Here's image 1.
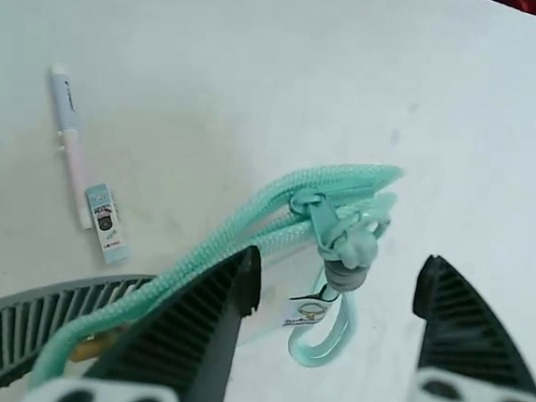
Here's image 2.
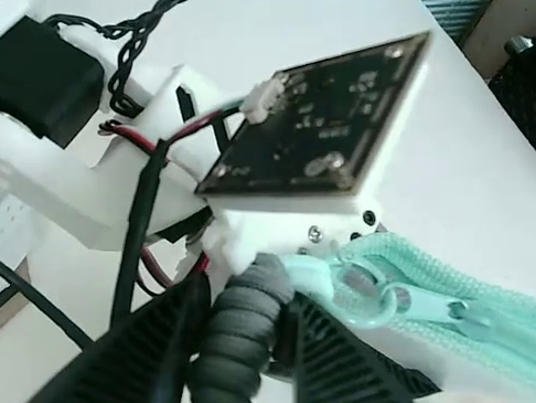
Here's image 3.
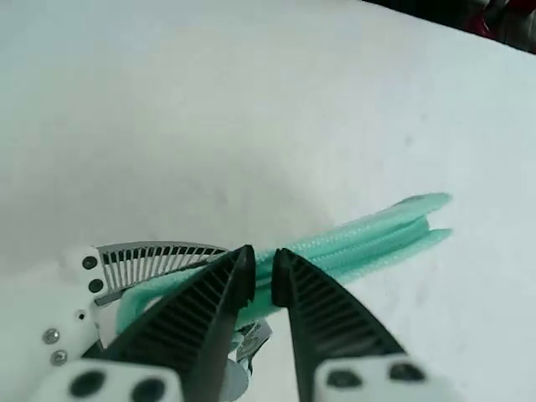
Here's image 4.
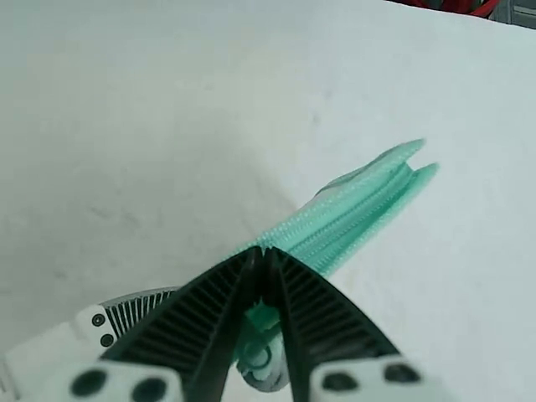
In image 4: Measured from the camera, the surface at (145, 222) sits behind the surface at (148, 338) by 216 millimetres.
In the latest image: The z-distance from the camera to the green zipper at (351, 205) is 178 millimetres.
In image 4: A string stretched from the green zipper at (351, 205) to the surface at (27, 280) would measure 265 millimetres.
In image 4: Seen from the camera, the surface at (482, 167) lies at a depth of 324 millimetres.
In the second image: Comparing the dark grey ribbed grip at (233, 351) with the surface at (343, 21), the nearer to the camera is the dark grey ribbed grip at (233, 351).
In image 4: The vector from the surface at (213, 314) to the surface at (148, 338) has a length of 18 millimetres.
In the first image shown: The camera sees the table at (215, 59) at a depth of 342 millimetres.
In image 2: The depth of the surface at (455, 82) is 536 millimetres.
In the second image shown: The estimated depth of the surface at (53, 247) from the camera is 393 millimetres.
